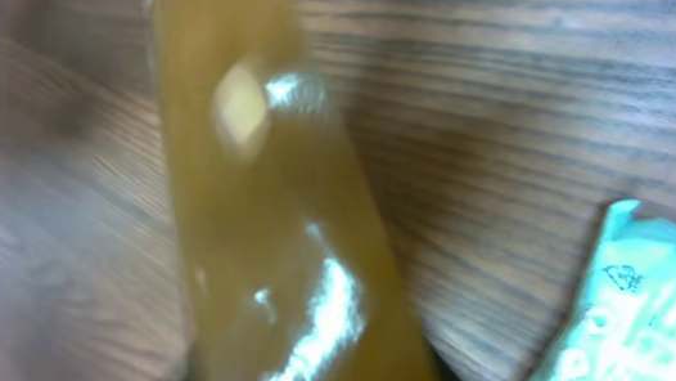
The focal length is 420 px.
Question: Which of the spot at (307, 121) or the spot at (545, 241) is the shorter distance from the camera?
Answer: The spot at (545, 241)

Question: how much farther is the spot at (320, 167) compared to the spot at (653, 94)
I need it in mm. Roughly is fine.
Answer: 65 millimeters

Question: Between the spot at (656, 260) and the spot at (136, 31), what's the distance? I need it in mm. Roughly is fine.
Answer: 301 millimeters

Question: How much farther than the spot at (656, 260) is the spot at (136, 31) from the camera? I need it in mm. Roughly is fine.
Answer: 125 millimeters

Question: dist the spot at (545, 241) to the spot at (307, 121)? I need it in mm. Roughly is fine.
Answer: 126 millimeters

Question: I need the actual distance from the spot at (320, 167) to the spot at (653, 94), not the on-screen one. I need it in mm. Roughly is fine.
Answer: 145 millimeters

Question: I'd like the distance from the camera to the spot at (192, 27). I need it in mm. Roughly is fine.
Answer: 243 millimeters

